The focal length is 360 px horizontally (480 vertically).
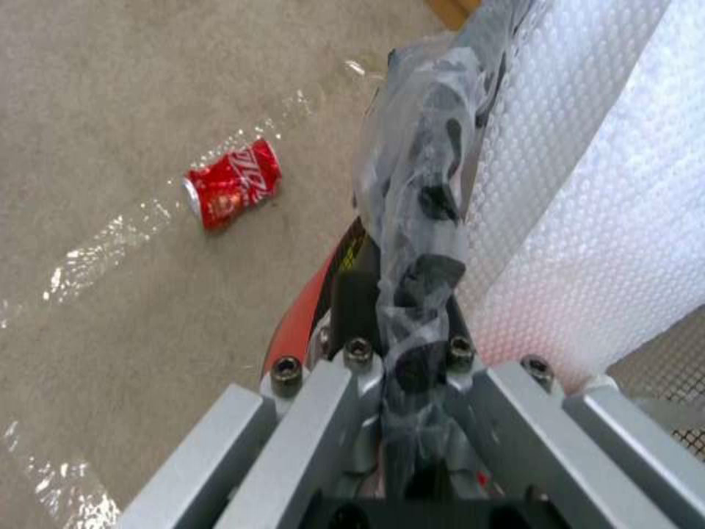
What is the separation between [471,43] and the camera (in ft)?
0.325

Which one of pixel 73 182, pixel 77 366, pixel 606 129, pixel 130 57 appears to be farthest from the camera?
pixel 130 57

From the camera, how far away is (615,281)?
13.7 cm

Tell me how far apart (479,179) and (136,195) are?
0.486 m

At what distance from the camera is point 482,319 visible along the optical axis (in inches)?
5.80

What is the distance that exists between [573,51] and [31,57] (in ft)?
2.178

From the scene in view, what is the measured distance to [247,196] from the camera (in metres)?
0.498

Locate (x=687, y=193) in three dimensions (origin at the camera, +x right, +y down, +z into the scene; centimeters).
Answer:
(11.3, -1.8, 11.9)

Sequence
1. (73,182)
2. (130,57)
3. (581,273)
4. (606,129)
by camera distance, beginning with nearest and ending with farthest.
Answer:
(606,129) < (581,273) < (73,182) < (130,57)

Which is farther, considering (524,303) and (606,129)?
(524,303)

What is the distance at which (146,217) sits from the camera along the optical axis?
18.57 inches

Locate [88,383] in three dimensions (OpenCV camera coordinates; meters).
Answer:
(-0.292, 0.099, 0.397)

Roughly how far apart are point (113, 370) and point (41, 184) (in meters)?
0.207

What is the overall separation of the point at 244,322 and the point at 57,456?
21.3 centimetres

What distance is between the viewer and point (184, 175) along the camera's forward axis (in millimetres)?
457

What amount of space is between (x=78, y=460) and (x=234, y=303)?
201mm

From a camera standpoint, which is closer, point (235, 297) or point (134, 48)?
point (235, 297)

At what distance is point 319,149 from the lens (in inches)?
23.18

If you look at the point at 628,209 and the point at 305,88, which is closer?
the point at 628,209

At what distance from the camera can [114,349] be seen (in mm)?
414

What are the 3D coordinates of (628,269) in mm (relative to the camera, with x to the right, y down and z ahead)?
(105, 1, 134)

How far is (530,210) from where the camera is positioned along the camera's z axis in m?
0.124

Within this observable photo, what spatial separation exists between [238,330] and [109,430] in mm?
157
